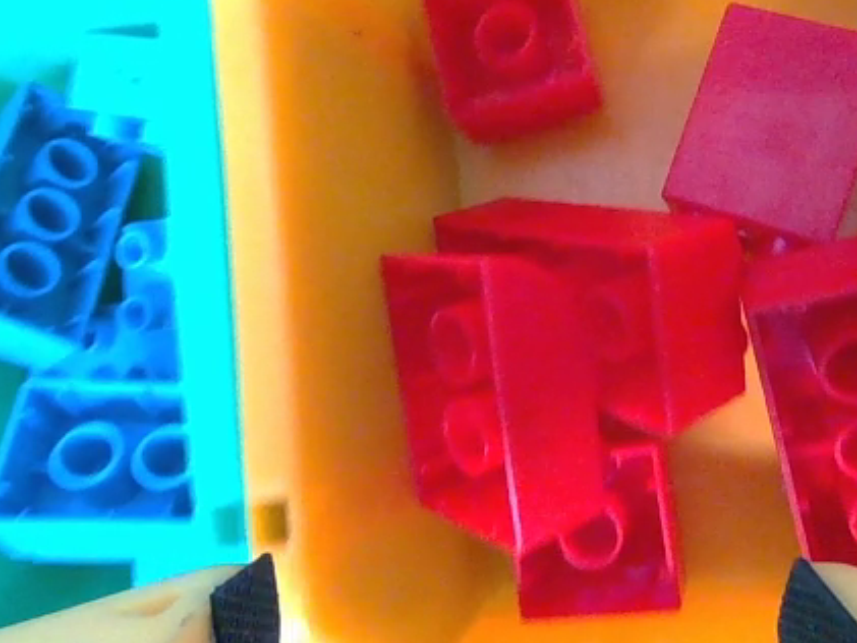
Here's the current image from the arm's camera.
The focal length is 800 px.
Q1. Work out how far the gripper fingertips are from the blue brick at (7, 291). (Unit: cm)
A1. 15.0 cm

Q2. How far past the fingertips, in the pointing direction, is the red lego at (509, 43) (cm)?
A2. 10.8 cm

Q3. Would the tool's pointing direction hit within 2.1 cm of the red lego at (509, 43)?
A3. No

